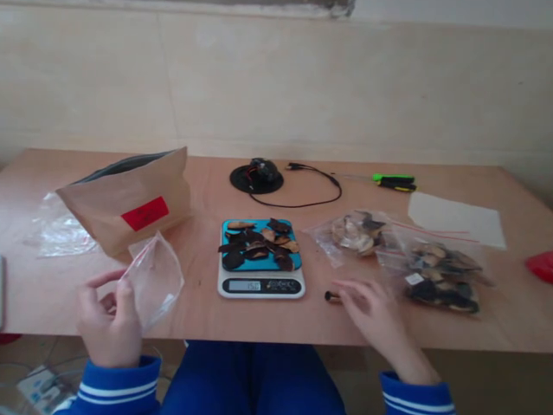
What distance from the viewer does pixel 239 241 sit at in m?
0.46

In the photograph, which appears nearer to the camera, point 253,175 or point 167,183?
point 167,183

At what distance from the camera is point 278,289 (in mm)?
439

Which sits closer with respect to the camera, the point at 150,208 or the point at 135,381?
the point at 135,381

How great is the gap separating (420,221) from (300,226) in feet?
0.82

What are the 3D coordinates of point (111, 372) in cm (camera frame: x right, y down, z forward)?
(-15.4, 20.3, 24.8)

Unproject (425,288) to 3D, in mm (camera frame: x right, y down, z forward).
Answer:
(217, 159, 461)

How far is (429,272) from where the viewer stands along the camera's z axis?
0.49 metres

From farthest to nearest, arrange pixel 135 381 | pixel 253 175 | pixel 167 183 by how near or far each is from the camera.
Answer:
pixel 253 175, pixel 167 183, pixel 135 381

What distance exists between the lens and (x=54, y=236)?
0.44 meters

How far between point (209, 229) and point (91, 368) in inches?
12.15

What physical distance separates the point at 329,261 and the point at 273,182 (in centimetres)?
25.3

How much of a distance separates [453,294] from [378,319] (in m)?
0.17

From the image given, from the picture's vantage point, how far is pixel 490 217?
2.117 ft

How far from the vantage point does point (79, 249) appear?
44.2 centimetres

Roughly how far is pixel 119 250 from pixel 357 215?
16.85 inches

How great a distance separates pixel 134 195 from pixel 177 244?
0.18 meters

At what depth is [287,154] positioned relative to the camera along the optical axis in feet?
2.28

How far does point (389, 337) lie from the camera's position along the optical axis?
0.35 meters

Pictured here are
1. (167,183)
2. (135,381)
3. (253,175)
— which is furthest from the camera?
(253,175)

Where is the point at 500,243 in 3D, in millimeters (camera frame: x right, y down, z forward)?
(411, 86, 590)

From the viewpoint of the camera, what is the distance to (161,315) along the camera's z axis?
0.984ft
